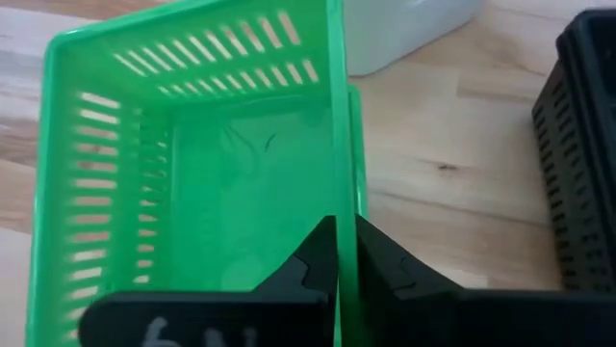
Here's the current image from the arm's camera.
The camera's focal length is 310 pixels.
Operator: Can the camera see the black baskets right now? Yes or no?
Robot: yes
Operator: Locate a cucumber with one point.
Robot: cucumber not found
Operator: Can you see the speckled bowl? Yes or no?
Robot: no
